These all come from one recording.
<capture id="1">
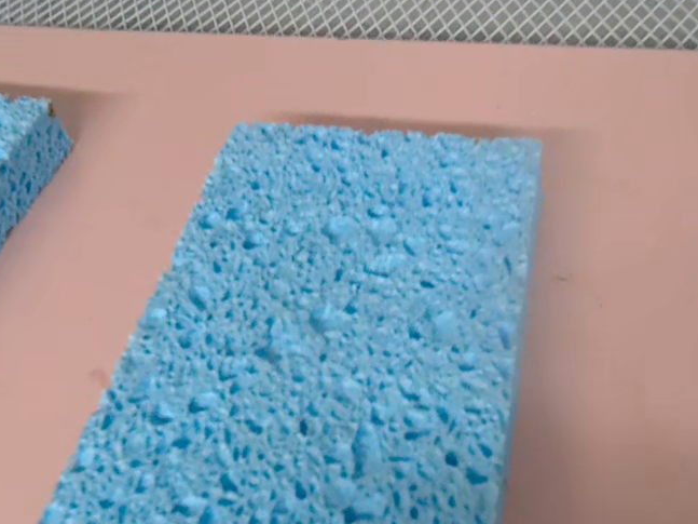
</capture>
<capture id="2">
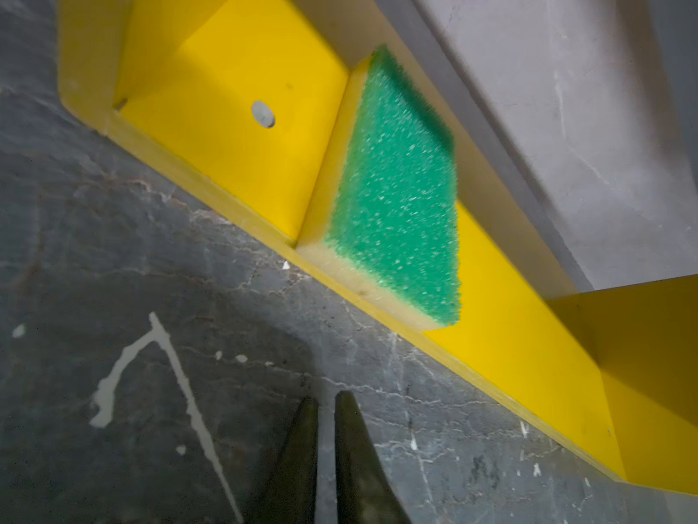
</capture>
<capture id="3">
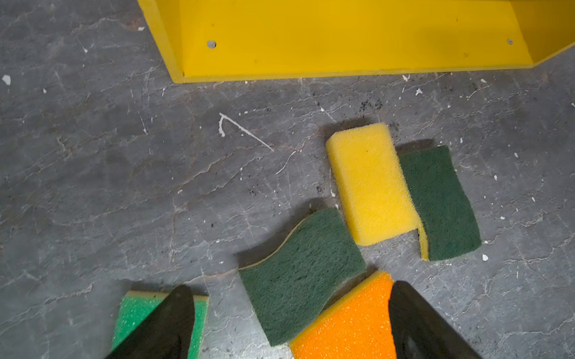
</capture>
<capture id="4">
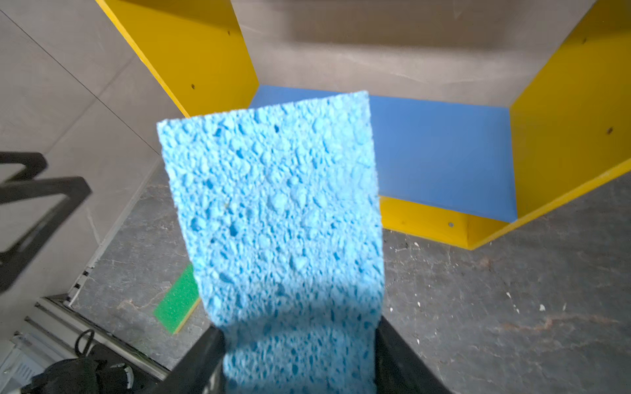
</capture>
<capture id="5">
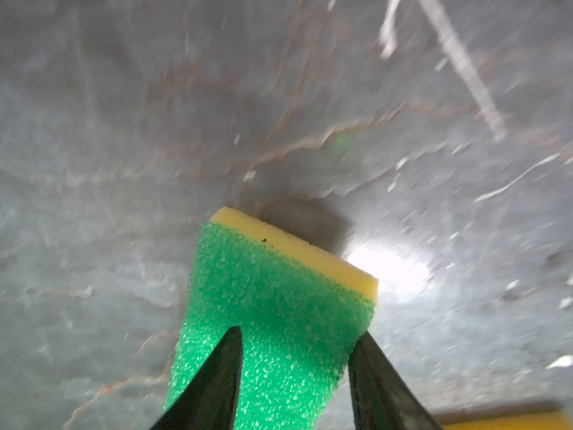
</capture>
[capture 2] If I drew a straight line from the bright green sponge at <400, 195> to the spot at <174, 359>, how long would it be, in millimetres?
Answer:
around 94 mm
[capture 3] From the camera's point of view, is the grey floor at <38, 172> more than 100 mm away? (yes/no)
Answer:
yes
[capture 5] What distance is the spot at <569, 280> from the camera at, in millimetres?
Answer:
around 111 mm
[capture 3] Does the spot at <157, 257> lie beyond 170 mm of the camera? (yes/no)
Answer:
yes
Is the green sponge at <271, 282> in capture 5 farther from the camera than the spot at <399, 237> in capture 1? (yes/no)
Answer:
no
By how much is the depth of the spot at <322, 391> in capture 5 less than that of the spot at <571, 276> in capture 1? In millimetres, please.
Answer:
71 mm
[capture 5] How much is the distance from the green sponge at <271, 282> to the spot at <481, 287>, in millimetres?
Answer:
around 105 mm
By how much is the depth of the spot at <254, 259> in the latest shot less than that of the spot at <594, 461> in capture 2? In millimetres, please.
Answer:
199 mm
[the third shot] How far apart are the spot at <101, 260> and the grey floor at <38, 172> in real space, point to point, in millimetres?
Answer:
around 97 mm
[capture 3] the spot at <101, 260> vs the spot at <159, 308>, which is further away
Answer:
the spot at <101, 260>
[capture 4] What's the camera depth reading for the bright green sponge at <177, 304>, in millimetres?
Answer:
around 461 mm
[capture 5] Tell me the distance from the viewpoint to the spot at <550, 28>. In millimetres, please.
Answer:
around 77 mm
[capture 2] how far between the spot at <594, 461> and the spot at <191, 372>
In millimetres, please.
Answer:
around 358 mm
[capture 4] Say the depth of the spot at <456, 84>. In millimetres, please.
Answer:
around 532 mm
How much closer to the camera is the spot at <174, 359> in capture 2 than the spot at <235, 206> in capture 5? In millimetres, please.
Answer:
30 mm
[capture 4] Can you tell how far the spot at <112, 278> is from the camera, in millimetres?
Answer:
around 530 mm
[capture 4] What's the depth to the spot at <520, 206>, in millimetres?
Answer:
around 303 mm
